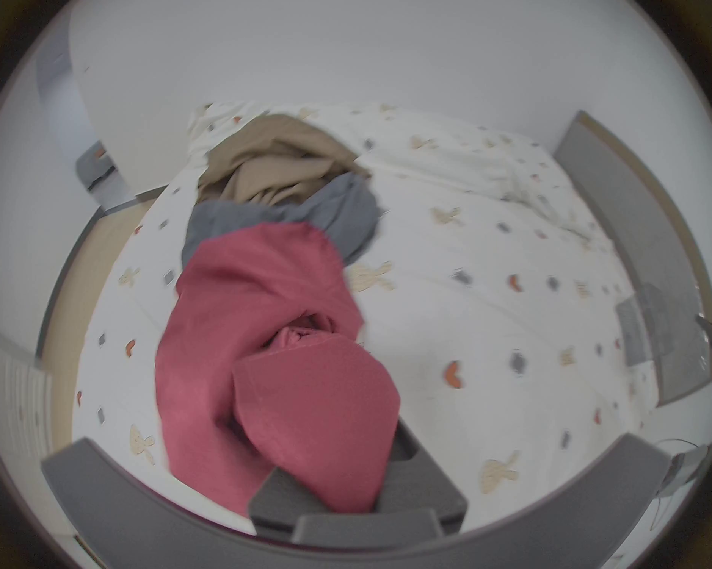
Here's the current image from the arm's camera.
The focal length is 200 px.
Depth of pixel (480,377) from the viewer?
Maybe 26.6 cm.
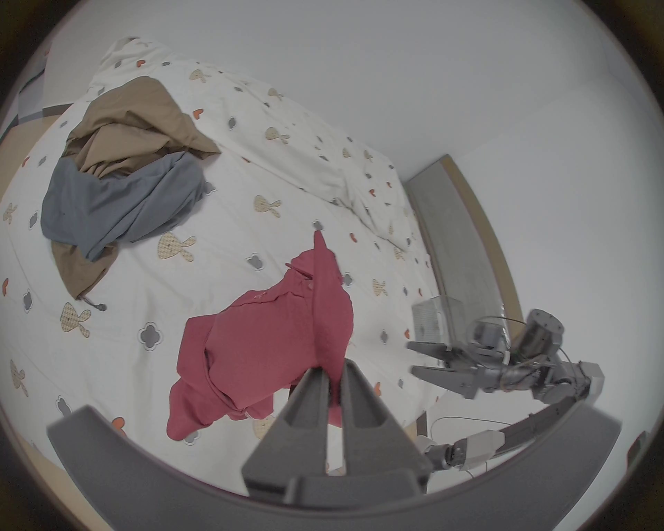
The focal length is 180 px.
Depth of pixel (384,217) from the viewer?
Maybe 72.5 cm.
